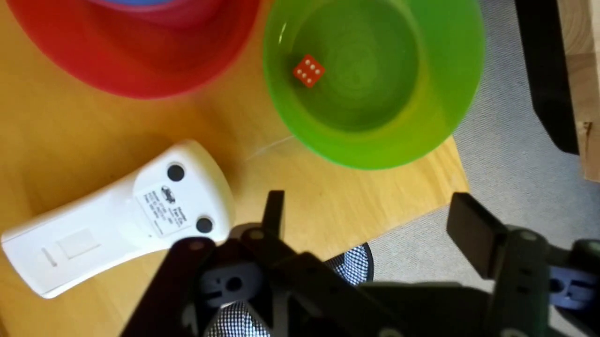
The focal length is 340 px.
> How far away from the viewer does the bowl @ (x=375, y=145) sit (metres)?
About 0.227 meters.
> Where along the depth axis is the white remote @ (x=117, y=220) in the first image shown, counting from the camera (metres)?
About 0.201 meters.
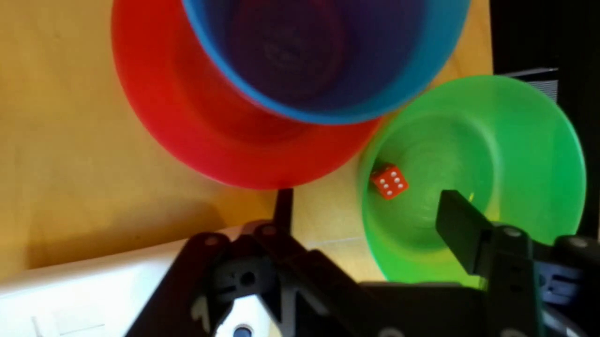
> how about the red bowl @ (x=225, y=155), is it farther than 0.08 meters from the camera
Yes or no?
Yes.
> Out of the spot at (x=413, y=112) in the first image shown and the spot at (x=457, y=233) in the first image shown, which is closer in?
The spot at (x=457, y=233) in the first image shown.
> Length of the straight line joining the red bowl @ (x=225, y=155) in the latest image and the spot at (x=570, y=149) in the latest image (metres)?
About 0.180 meters.
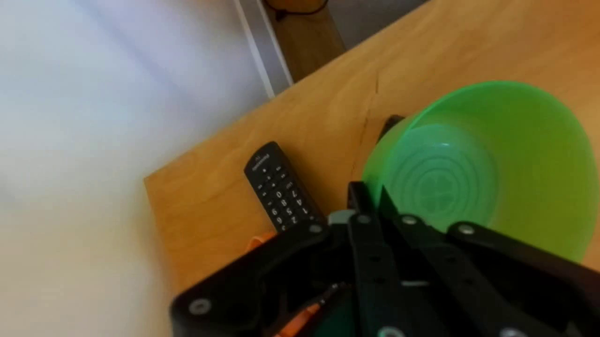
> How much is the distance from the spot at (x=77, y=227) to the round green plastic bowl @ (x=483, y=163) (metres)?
About 0.489 meters.
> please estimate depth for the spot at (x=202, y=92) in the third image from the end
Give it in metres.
About 0.217 meters.
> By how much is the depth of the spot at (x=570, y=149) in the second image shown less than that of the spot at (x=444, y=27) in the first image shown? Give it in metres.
0.028 meters.
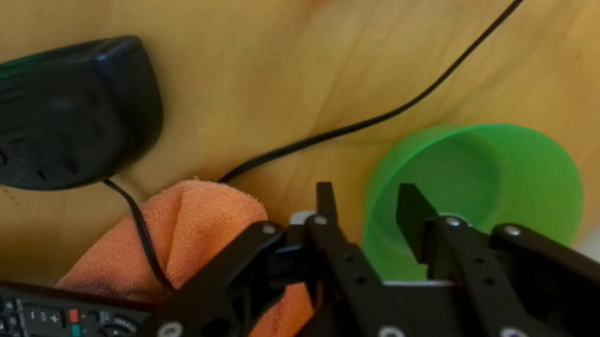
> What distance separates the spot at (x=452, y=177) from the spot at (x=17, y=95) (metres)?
About 0.238 meters.
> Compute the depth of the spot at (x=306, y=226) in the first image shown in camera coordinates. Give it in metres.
About 0.244 meters.
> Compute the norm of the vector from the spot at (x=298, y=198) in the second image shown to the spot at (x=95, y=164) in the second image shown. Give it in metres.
About 0.110 meters.
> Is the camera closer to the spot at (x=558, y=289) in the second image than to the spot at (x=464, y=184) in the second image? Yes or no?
Yes.
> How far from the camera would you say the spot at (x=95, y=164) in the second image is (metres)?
About 0.180 meters.
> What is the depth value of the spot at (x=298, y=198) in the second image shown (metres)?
About 0.200 meters.
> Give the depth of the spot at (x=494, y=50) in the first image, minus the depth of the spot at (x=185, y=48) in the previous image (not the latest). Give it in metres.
0.259 meters.
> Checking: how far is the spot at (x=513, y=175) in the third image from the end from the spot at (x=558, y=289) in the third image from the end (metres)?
About 0.114 meters.
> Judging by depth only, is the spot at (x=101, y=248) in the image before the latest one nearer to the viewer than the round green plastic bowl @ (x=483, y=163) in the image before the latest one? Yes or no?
No.
